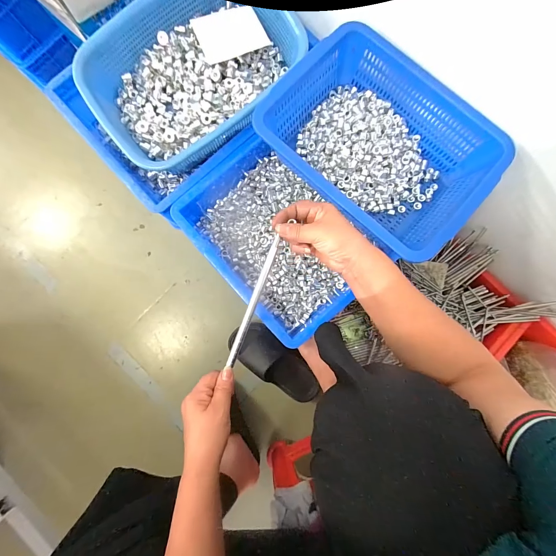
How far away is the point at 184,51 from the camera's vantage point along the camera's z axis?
47.9cm

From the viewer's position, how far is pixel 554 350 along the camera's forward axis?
61.0cm

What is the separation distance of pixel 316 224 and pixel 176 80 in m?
0.383

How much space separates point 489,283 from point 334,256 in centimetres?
47.2

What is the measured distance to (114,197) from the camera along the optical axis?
785 millimetres

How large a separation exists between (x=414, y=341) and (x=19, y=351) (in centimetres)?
97.7

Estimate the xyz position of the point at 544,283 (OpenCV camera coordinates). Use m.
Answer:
(0.520, 0.011, 0.538)

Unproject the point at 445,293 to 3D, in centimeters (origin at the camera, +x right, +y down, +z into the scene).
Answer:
(36.7, 3.4, 60.5)

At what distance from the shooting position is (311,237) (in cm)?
34.9

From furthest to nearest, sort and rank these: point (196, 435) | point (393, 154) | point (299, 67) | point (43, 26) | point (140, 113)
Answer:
1. point (43, 26)
2. point (140, 113)
3. point (393, 154)
4. point (299, 67)
5. point (196, 435)

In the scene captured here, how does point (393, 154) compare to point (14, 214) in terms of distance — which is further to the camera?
point (14, 214)

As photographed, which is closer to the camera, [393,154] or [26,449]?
[393,154]

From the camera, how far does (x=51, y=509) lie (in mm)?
679

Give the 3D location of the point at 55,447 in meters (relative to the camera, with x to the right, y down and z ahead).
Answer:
(-0.578, 0.439, 0.712)

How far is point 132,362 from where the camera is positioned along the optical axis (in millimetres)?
735

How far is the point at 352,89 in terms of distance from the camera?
459 millimetres

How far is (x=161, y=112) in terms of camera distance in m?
0.491

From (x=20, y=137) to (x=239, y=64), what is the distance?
756 mm

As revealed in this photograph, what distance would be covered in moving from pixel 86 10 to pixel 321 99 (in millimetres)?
405

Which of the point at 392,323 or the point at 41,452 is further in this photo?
the point at 41,452

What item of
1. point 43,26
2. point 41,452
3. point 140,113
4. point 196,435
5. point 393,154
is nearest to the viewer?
point 196,435

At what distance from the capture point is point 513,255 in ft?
1.788

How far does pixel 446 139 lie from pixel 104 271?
0.839m
